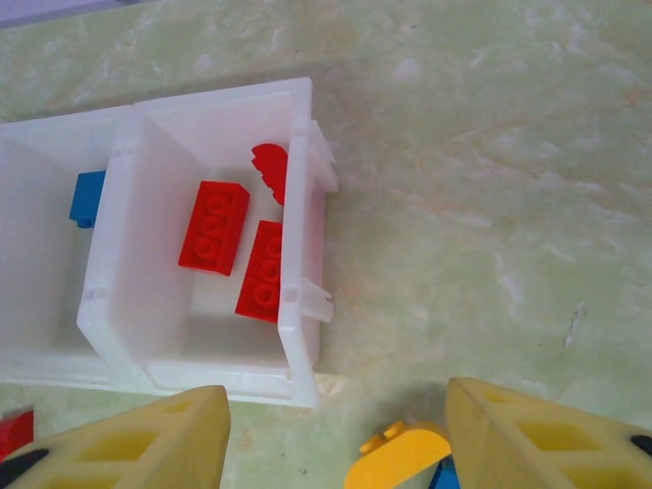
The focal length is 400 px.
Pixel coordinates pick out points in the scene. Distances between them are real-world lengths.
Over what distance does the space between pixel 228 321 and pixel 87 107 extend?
271 millimetres

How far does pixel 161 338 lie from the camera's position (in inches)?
10.17

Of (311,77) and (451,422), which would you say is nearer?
(451,422)

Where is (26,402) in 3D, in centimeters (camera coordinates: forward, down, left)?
(31.0, 12.4, 23.8)

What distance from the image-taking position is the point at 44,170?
1.014ft

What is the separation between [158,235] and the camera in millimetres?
258

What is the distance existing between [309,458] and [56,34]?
0.495 metres

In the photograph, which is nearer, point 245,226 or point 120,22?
point 245,226

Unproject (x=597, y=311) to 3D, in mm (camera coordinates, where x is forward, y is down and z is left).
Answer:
(223, 38, -153)

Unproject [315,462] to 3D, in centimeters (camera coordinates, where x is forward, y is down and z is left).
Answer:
(24.2, 13.3, 0.8)

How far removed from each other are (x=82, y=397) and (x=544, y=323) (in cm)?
32.8

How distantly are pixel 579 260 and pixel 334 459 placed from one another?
18.9 cm

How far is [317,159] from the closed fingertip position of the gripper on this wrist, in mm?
161

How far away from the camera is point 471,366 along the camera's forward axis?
0.233 meters

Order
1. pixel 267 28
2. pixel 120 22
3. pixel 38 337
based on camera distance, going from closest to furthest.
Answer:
pixel 38 337
pixel 267 28
pixel 120 22

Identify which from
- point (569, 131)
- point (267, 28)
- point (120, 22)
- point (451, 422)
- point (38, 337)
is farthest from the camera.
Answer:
point (120, 22)

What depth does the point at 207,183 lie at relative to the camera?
0.286m

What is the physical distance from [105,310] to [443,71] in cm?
27.4

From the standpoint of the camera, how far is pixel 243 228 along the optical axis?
0.295m

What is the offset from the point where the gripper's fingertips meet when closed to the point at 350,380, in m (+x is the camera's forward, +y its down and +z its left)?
(0.157, 0.049, -0.012)

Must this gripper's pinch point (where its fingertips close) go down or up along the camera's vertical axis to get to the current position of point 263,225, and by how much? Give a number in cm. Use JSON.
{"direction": "up", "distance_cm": 4.9}

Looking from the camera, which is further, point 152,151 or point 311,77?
point 311,77

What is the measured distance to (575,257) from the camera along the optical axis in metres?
0.234

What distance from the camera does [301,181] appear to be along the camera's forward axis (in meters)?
0.208

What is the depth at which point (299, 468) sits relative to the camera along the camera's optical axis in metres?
0.243

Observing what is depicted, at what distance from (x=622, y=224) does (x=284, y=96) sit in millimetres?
212

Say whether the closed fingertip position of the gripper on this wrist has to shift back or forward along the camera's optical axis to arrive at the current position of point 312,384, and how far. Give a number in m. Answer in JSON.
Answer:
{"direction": "forward", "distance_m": 0.118}
